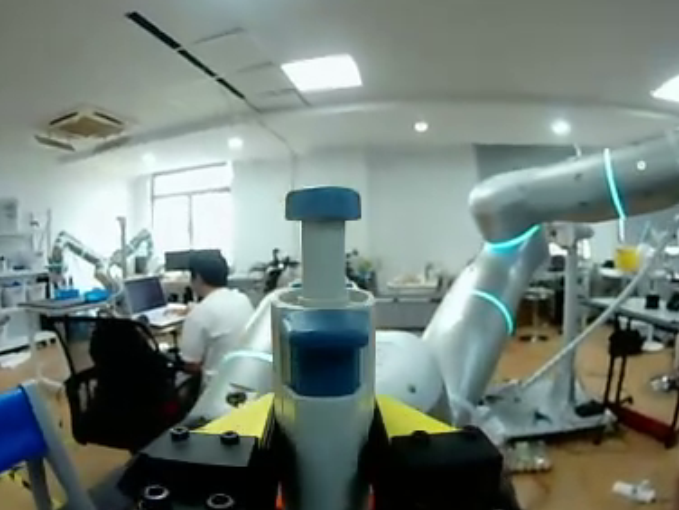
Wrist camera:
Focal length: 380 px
Question: I'd like the distance from the camera to point (27, 248).
Answer: 3.67 m.

Question: Which one is more in the foreground, point (121, 246) or point (129, 31)?
Answer: Point (129, 31).

Question: What's the distance from my viewpoint to point (58, 40)?
Answer: 1.75 m.

Question: Which has more distance from the camera: point (441, 346) or point (589, 398)?
Answer: Point (589, 398).

Question: What is the distance between point (27, 248) and point (129, 31), measured point to point?
Answer: 3.39 m.

Question: Quick one: depth of point (116, 78)?
Answer: 2.56 m.

Question: In the actual world, point (441, 346) is how far from point (121, 246)?
Answer: 3.12 m.

